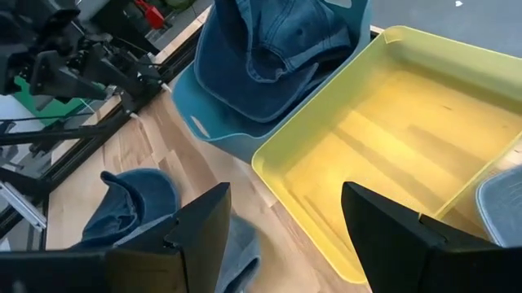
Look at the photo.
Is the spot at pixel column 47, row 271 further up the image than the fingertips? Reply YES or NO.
NO
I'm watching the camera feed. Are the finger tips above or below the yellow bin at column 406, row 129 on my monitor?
Below
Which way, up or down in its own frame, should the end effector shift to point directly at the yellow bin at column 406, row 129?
Down
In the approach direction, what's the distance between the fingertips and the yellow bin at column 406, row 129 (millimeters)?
About 213 millimeters
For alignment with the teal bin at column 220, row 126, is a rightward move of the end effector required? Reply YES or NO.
NO
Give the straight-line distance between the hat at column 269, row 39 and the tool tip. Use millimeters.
About 324 millimeters
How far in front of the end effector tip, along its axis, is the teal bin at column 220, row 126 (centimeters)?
About 33.5 centimeters
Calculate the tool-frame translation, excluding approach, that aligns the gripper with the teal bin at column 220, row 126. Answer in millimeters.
Left by 86 millimeters, down by 69 millimeters
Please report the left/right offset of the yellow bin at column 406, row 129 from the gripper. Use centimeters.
Right by 16.2 centimeters
